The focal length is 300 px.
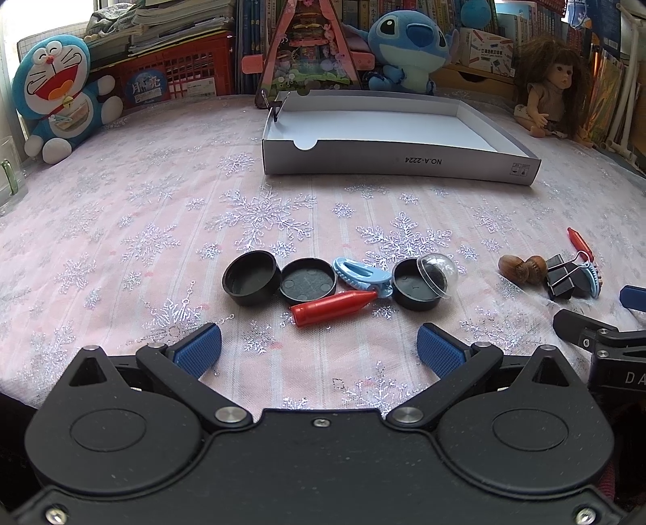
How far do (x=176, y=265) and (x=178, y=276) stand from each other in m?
0.011

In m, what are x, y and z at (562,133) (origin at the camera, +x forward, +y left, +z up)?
(0.460, -0.528, 0.266)

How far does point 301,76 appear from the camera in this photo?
0.440 metres

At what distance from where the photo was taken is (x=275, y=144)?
0.816 feet

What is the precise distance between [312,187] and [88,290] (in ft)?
0.661

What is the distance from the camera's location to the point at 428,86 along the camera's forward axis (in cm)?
44.4

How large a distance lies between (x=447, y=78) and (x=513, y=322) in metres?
0.572

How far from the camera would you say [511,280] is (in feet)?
0.583

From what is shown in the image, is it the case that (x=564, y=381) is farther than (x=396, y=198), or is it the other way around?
(x=396, y=198)

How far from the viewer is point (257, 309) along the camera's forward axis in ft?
0.540

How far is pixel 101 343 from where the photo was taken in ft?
0.458

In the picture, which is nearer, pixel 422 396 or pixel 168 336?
pixel 422 396

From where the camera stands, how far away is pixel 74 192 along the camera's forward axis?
27.0 cm

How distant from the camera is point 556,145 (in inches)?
16.43

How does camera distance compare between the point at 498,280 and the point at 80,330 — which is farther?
the point at 498,280

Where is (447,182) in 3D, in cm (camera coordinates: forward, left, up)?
(27.2, -12.4, 7.1)

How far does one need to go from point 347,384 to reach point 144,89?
658mm

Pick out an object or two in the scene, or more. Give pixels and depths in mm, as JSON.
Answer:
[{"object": "white box", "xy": [399, 162], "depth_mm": 264}, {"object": "blue clip", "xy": [361, 275], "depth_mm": 173}, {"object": "red crayon", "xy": [333, 310], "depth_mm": 155}]
